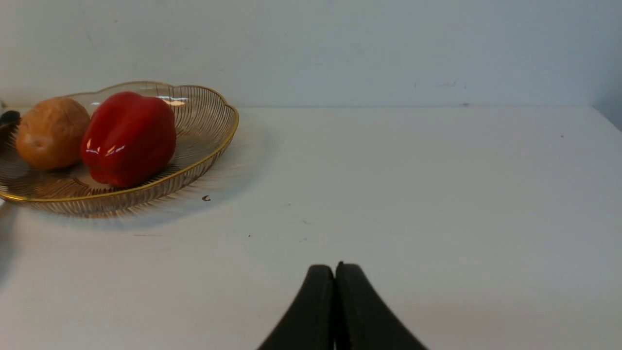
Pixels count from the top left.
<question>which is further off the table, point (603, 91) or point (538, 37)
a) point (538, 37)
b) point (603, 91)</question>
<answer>a)</answer>
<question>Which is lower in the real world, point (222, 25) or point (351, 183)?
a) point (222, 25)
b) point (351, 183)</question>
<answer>b)</answer>
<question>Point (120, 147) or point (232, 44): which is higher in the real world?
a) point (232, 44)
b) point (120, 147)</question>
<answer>a)</answer>
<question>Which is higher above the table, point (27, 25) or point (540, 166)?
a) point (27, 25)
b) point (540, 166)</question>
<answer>a)</answer>
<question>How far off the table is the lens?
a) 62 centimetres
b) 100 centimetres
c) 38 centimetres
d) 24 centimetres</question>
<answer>d)</answer>
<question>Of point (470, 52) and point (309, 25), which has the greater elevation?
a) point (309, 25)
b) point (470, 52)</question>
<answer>a)</answer>
